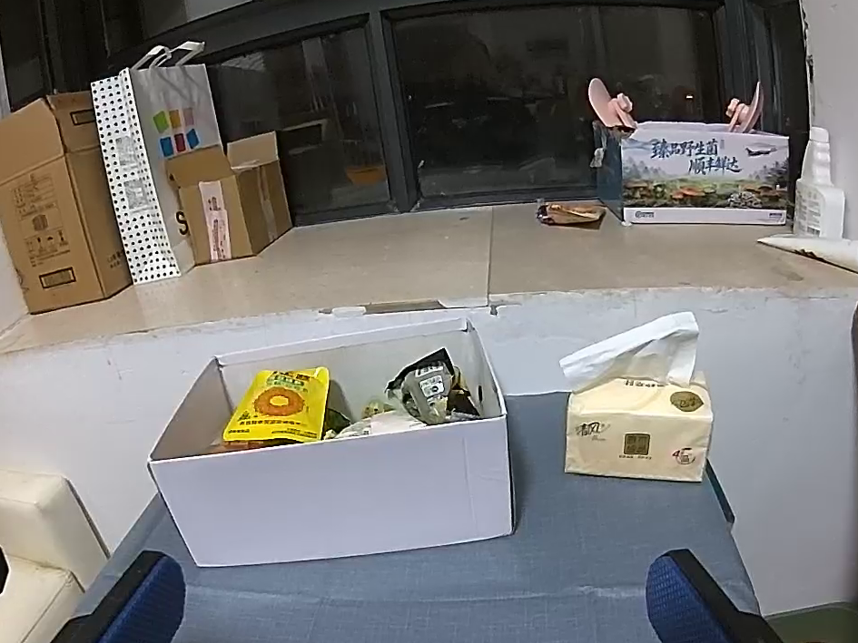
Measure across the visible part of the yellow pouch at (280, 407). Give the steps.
Physical size ≈ 8.8 cm
Opposite edges: (233, 410), (327, 405)
Size in the image = sqrt((327 - 233)^2 + (410 - 405)^2) = 94 px
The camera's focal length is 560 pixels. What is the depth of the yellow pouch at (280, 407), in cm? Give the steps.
Distance from the camera = focal length * physical size / size in the image = 560 * 8.8 / 94 = 52.4 cm
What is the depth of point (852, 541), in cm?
68.5
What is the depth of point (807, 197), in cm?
63.0
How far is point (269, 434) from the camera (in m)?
0.47
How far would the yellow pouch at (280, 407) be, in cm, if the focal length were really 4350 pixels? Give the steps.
Distance from the camera = focal length * physical size / size in the image = 4350 * 8.8 / 94 = 407.2 cm
